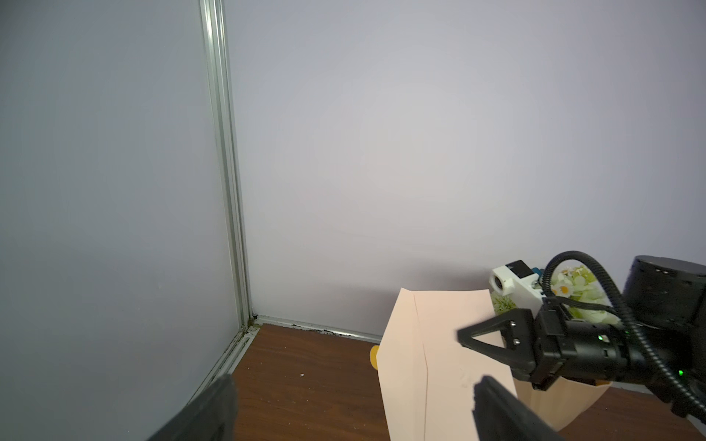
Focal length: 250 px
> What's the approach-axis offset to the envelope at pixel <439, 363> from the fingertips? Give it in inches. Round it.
About 5 inches.
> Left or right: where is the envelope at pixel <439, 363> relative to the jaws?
For the envelope at pixel <439, 363>, it's right.
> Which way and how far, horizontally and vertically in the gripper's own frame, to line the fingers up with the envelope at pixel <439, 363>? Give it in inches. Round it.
Go 4 inches right and 7 inches down.
